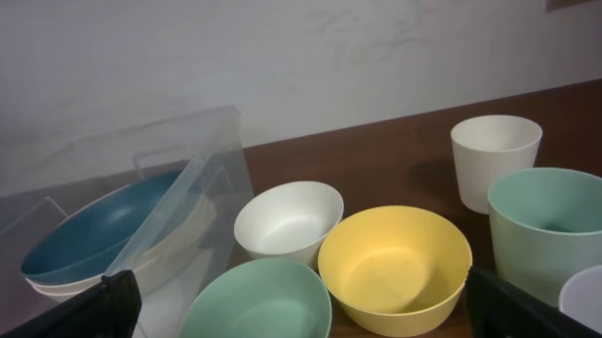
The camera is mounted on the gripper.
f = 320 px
Operator: Find out if pixel (522, 15) is farther than 10 in from the camera
Robot: Yes.
Operator: depth from camera for pixel (127, 98)
I need it in inches.
Robot: 24.4 in.
Operator: what is distance of pixel (216, 164) to the camera
I need it in inches.
Robot: 14.1 in.
Operator: Any idea how far pixel (216, 164) is from pixel (127, 98)? I need it in inches.
Robot: 15.0 in.
Operator: Which is at less depth: pixel (424, 285) or pixel (111, 161)?
Robot: Pixel (424, 285).
Operator: I'm trying to tell which is farther from the camera, pixel (600, 279) or pixel (500, 245).
Robot: Pixel (500, 245).
